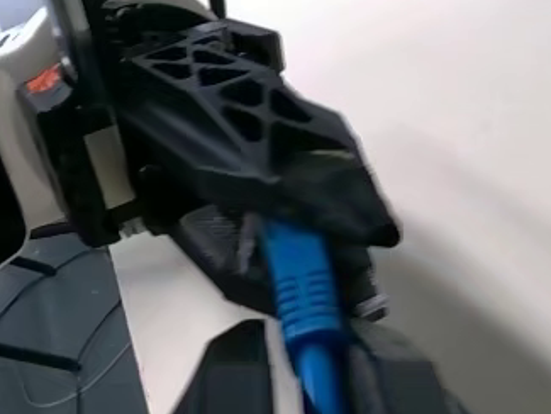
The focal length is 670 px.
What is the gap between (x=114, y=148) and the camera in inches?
5.91

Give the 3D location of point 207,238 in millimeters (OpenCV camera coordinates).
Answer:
(-16, 8, 157)

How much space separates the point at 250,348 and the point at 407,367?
0.77 inches

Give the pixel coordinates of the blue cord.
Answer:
(317,367)

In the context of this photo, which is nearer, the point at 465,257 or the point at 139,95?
the point at 139,95

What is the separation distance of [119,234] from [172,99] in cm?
5.5

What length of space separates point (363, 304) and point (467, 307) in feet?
0.362

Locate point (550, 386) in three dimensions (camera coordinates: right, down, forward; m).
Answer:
(0.070, 0.046, 0.172)

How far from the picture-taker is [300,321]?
88 millimetres

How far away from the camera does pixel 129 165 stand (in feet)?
0.503

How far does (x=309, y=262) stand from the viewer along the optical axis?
0.311 feet

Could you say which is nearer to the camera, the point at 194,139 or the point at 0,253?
the point at 194,139

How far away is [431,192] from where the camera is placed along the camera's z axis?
23.9cm

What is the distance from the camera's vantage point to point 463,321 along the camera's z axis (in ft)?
0.651

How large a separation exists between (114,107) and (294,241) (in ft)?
0.202

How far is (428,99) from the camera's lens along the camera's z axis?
275 mm

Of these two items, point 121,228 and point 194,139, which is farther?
point 121,228

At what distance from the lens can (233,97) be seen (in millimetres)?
118
